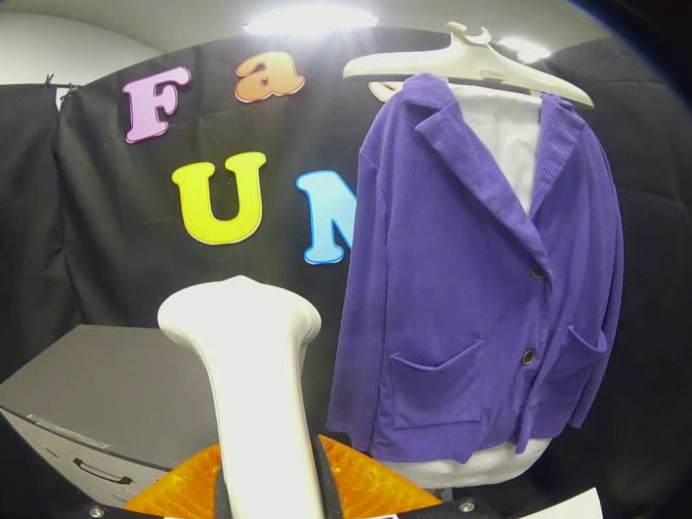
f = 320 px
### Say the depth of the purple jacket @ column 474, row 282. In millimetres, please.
362 mm.

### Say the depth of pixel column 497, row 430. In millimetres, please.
363 mm.

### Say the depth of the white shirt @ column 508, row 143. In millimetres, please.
340 mm.

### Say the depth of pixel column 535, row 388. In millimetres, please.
345 mm.

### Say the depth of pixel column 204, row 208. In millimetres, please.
901 mm.

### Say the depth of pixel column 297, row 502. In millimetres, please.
73 mm.

